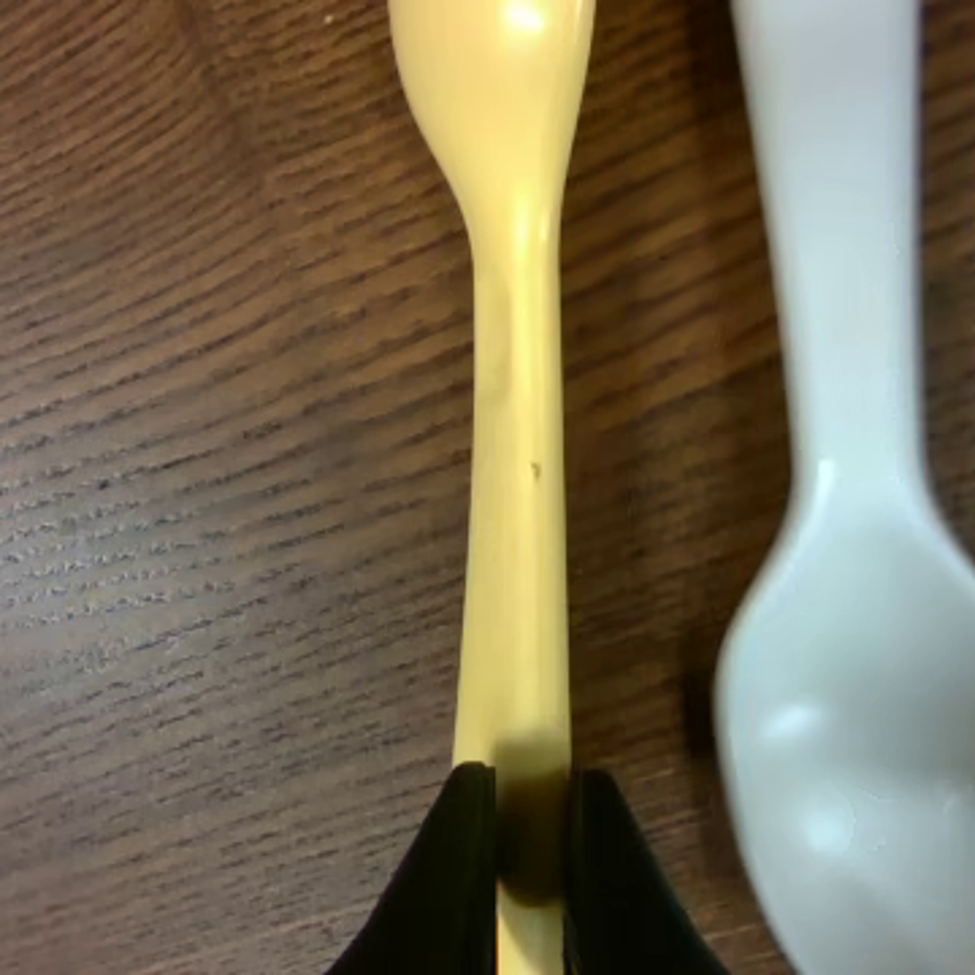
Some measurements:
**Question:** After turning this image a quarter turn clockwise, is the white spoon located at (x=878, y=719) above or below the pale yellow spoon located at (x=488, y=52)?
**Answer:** Below.

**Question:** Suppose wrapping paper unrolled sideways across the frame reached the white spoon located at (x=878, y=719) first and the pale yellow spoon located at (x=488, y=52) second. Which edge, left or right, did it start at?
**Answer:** Right.

